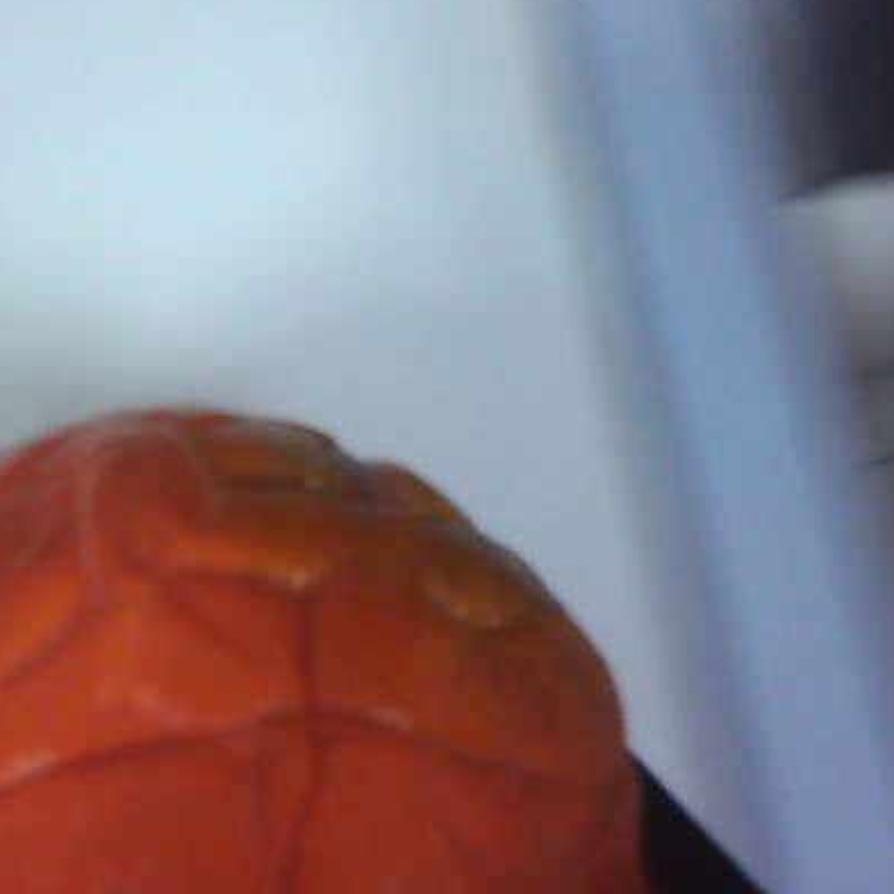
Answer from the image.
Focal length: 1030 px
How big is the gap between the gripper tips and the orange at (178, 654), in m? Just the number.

0.038

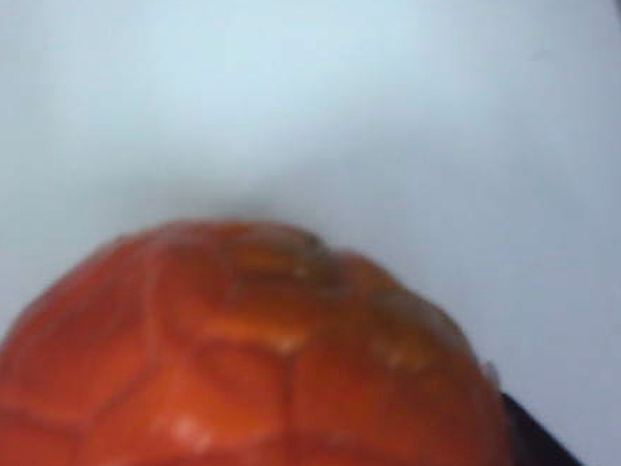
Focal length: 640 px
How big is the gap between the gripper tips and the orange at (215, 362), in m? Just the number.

0.038

